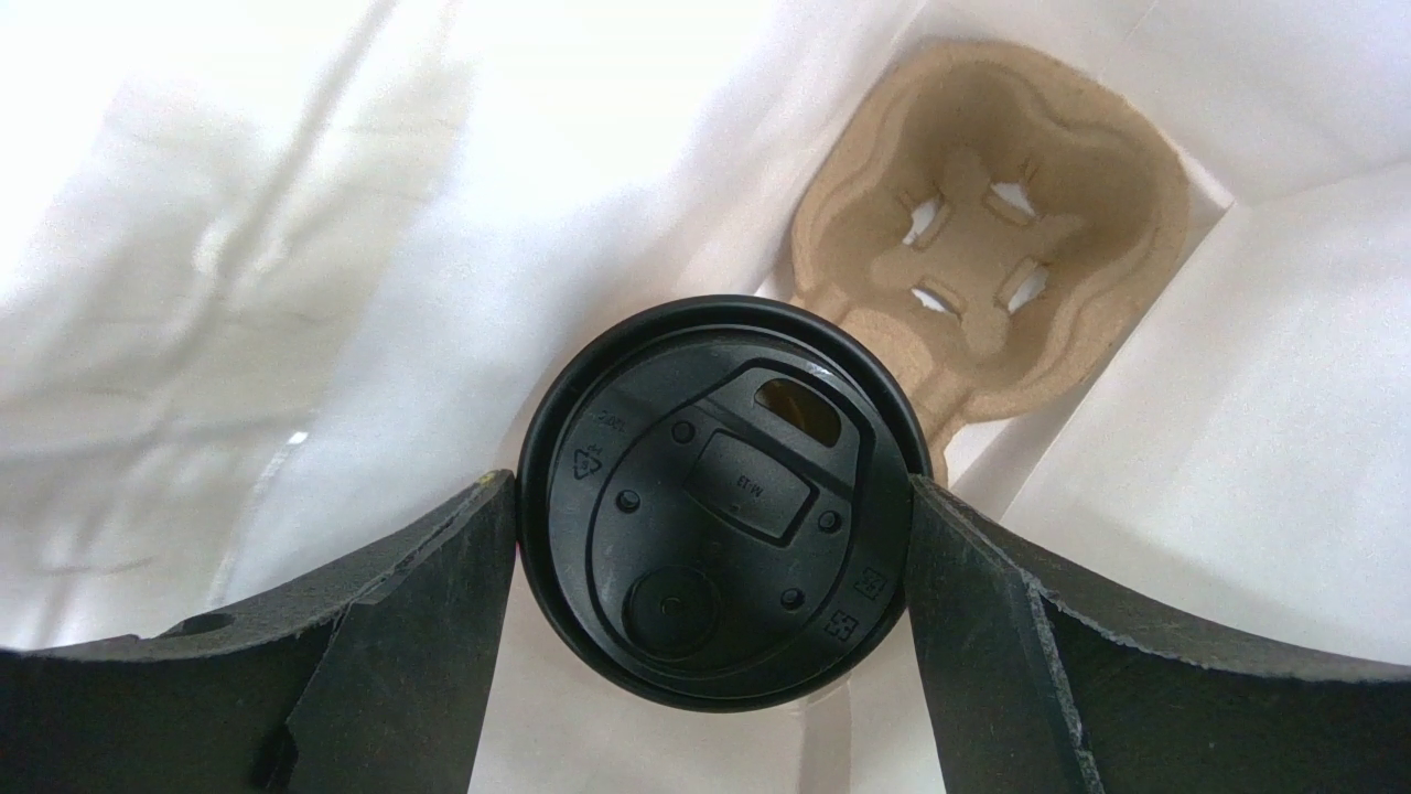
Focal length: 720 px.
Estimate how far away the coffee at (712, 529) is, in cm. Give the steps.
Real size: about 8.1 cm
Endpoints: (678, 705), (757, 298)
Size in the image = sqrt((757 - 678)^2 + (705 - 298)^2) = 415 px
Depth = focal length * real size / size in the image = 720 * 8.1 / 415 = 14.1 cm
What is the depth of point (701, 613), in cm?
13.9
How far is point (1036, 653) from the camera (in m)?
0.08
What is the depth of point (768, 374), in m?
0.14
